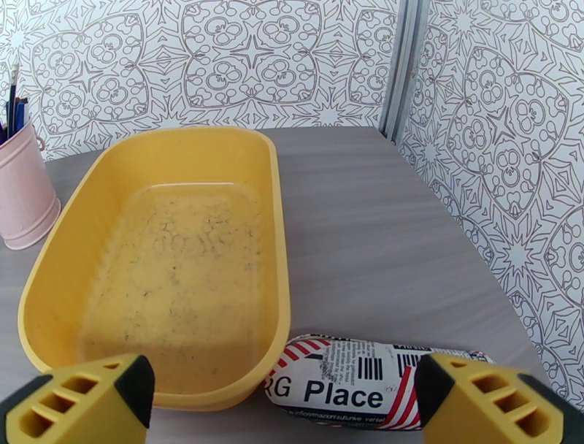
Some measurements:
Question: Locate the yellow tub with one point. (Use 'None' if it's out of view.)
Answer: (175, 269)

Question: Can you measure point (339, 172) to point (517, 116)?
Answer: 23 cm

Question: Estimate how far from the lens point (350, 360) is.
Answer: 16 cm

